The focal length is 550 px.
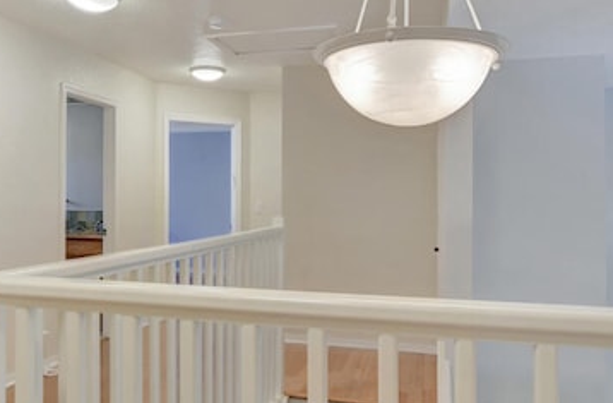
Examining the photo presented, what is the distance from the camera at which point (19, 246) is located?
3.51 m

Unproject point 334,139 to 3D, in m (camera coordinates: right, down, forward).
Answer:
(0.22, -0.50, 4.47)

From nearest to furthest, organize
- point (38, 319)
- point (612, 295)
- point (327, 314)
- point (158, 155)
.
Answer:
point (327, 314), point (38, 319), point (612, 295), point (158, 155)

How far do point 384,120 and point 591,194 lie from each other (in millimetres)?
2771

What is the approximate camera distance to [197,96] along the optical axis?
555 centimetres

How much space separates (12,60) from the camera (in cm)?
343

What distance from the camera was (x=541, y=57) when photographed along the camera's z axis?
3674 mm

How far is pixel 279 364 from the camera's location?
323 cm

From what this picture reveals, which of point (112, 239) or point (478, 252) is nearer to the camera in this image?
point (478, 252)

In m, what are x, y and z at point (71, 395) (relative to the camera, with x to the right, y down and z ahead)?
(-0.51, 0.42, 1.19)

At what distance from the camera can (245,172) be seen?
5859 millimetres

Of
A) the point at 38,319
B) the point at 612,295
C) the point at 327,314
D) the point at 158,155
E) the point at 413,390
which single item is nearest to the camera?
the point at 327,314

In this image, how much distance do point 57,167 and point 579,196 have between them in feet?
11.6

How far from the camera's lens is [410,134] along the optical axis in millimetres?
4331

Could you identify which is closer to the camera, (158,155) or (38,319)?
(38,319)

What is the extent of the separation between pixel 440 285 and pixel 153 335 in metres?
2.70

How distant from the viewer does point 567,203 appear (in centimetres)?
372

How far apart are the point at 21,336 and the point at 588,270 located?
3.48 m

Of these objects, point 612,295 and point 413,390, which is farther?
point 612,295

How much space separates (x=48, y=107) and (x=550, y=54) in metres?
3.34

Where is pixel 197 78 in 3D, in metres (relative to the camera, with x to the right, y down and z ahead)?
(-0.93, -1.05, 4.65)

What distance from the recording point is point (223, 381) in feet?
7.90

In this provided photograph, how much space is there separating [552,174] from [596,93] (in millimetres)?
567
